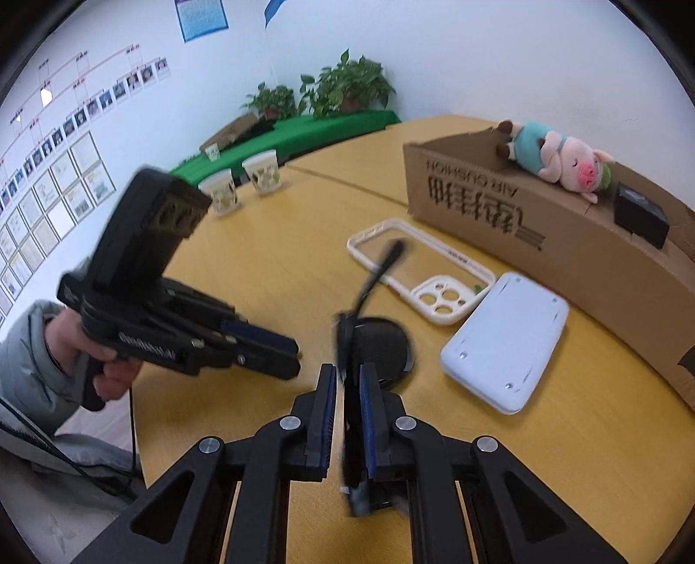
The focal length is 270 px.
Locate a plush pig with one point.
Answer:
(560, 161)

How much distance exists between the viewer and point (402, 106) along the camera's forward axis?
1004mm

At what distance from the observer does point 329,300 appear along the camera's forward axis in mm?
230

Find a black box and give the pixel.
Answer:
[640, 215]

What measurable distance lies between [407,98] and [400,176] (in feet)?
3.058

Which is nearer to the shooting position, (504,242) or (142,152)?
(504,242)

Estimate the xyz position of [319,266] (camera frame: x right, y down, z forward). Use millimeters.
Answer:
(-29, -34, 267)

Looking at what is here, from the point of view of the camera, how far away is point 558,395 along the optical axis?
0.423 feet

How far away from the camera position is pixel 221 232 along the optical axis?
0.388 metres

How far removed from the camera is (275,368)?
15.7 cm

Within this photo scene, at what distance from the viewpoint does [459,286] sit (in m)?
0.209

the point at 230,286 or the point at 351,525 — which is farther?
the point at 230,286

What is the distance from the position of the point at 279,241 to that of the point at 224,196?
0.198 m

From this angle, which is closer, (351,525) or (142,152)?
(351,525)

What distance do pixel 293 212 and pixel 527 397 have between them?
0.360m

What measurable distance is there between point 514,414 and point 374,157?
0.511 meters

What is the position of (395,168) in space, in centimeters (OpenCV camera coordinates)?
(8.2, -23.2, 42.4)

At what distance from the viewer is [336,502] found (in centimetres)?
11.8

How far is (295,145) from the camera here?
3.015ft
